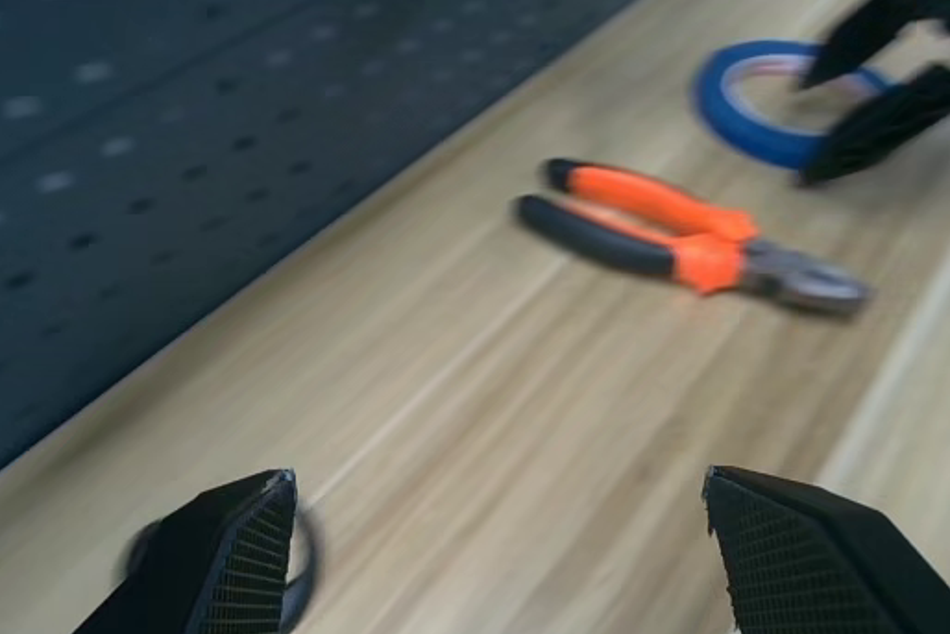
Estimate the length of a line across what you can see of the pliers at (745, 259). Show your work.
Real size ≈ 14.1 cm
Edges: (564, 199), (866, 300)
Apparent size = √((866 - 564)² + (300 - 199)²) = 318 px
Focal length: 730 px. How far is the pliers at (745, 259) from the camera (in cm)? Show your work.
Distance from the camera = focal length × real size / apparent size = 730 × 14.1 / 318 = 32.4 cm
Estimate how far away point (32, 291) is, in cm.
23.5
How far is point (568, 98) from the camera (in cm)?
40.8
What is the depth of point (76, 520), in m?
0.25
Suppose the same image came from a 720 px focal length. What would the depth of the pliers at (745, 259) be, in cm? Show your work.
Distance from the camera = focal length × real size / apparent size = 720 × 14.1 / 318 = 31.9 cm
